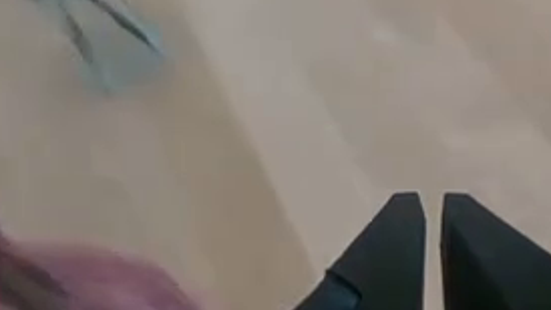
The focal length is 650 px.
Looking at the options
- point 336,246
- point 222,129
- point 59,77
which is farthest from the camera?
point 59,77

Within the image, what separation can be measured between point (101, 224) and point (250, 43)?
13.7cm

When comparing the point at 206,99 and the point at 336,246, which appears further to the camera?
the point at 206,99

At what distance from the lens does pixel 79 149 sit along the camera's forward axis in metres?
0.41

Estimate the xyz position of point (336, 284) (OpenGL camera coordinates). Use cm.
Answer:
(0.7, -1.4, -7.2)

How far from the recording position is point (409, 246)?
8.2 cm

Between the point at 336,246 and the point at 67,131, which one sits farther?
the point at 67,131

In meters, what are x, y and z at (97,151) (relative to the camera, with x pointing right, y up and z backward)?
(-0.103, 0.003, -0.403)

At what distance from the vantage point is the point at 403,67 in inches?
14.70

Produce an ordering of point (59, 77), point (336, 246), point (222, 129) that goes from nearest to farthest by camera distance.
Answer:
point (336, 246) < point (222, 129) < point (59, 77)

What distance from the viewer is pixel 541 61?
1.146ft

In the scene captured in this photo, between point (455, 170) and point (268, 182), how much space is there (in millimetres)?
102

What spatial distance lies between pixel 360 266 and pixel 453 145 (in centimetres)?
28.0

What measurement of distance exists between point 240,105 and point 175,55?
0.06m

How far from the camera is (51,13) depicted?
1.544ft

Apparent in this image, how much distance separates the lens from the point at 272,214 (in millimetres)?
353

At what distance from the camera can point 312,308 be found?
6.7 cm

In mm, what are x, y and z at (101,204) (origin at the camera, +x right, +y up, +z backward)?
(-95, -27, -385)

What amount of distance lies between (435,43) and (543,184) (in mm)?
108

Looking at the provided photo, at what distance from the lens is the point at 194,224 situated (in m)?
0.36

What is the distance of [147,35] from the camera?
0.44 m

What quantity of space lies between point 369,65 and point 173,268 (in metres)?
0.16
